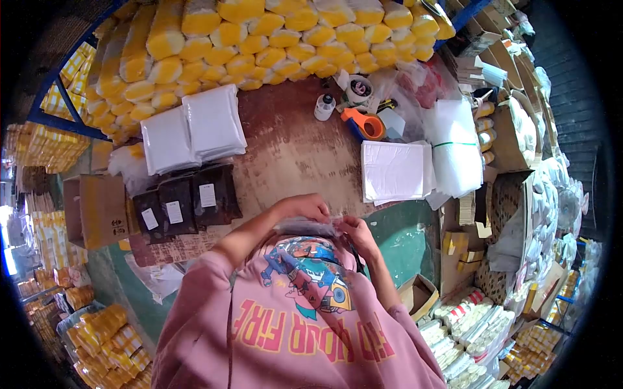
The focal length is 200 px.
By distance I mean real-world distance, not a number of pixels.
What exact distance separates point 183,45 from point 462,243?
2.071m

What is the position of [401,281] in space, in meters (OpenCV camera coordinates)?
(0.822, 0.756, 1.409)

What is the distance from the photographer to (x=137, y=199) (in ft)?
1.695

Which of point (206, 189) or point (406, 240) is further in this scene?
point (406, 240)

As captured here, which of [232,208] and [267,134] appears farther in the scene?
[267,134]

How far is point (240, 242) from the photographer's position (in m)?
0.353

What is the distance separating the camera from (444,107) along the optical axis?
1.860 feet

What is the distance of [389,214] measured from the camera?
139.8 cm

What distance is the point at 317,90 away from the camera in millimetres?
686

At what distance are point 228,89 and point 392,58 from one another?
22.55 inches

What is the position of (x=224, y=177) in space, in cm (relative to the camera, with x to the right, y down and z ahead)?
(-25.3, -4.7, 60.7)

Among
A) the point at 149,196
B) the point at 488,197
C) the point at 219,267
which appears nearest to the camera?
the point at 219,267

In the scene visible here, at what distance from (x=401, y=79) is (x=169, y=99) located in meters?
0.822

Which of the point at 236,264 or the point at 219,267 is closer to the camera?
the point at 219,267

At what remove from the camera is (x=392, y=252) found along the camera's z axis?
142.0 cm

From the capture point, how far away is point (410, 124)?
2.194ft

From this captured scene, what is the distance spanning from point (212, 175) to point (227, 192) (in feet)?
0.241

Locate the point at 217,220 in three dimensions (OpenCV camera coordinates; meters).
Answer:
(-0.265, 0.090, 0.575)

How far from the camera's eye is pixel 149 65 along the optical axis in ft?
0.969

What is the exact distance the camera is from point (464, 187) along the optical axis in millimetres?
591

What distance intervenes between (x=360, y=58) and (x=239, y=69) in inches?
16.27

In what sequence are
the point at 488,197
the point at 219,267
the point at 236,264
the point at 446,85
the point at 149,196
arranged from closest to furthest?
the point at 219,267, the point at 236,264, the point at 149,196, the point at 446,85, the point at 488,197

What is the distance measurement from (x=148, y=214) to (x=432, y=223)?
1797 mm
